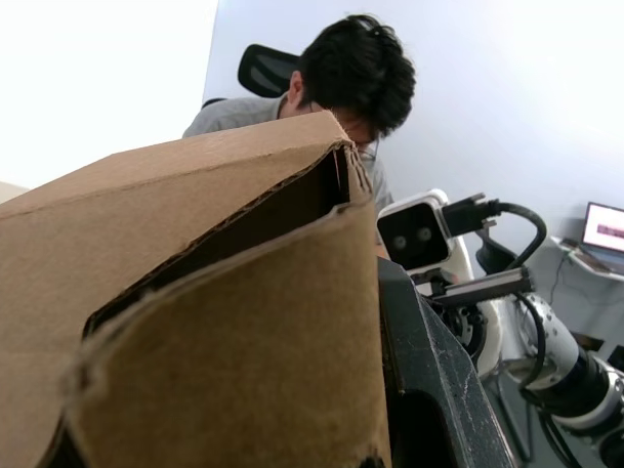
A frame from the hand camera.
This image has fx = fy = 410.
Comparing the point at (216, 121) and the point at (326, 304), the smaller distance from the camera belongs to the point at (326, 304).
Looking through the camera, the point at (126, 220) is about 7cm away.
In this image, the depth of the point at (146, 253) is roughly 6cm.
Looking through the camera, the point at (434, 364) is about 6cm away.
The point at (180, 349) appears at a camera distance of 5cm.
